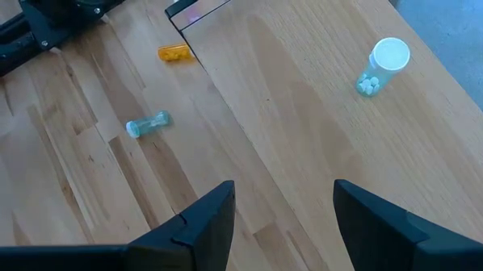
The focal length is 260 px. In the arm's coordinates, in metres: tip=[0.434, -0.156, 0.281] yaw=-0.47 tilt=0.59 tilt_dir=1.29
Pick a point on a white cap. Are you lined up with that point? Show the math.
White cap: pixel (390, 55)
Spot straight below the gripper: (294, 196)
Offset right in the image ≈ 0.074 m
Offset up in the image ≈ 0.101 m
Image right, in the arm's axes = (cos(yaw), sin(yaw)) = (cos(-0.47), sin(-0.47)) = (0.892, -0.453)
Image up, in the arm's axes = (-sin(yaw), cos(yaw)) = (0.453, 0.892)
Move = offset right × image right + offset up × image up = 0.074 × (0.892, -0.453) + 0.101 × (0.453, 0.892) = (0.112, 0.057) m
New position = tip + move = (0.434, -0.156) + (0.112, 0.057) = (0.546, -0.099) m
Length of the move = √(0.112² + 0.057²) = 0.126 m
Lined up (within 0.02 m)? 0.126 ≥ 0.02, so no
